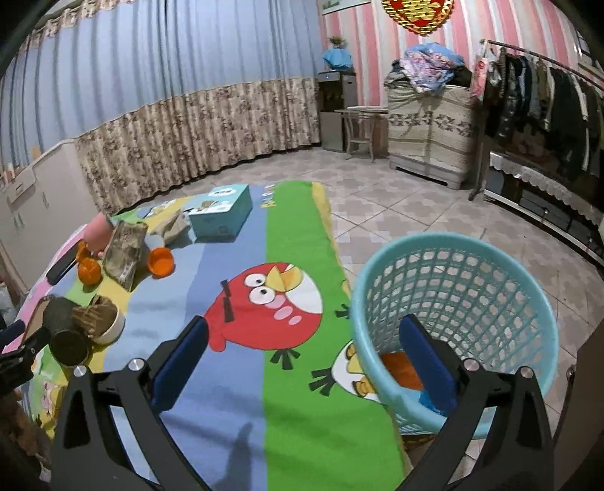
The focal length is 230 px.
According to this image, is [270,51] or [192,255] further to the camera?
[270,51]

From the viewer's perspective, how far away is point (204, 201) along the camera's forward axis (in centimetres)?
35.0

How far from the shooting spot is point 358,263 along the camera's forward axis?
99.6 centimetres

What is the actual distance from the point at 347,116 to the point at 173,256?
2565 millimetres

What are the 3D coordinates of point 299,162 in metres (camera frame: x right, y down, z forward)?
(-0.031, -0.894, 2.336)

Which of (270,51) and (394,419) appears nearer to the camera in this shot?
(394,419)

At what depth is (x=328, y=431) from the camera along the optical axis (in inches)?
4.79

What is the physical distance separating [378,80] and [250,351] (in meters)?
2.840

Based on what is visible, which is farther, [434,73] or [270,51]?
[270,51]

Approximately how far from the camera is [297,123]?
2.618m

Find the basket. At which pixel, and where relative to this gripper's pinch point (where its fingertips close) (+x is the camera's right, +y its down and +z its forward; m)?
[456, 314], offset (0.245, 0.069, 0.172)

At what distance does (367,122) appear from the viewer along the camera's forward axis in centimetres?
227.8

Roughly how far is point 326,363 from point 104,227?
1.459ft

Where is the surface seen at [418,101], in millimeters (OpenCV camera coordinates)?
(939, -1186, 1445)

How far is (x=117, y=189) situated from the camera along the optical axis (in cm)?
170.7

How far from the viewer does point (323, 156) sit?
249.0 centimetres

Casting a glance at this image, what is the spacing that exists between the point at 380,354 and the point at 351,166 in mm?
2027

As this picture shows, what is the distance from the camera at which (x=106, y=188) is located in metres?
1.611
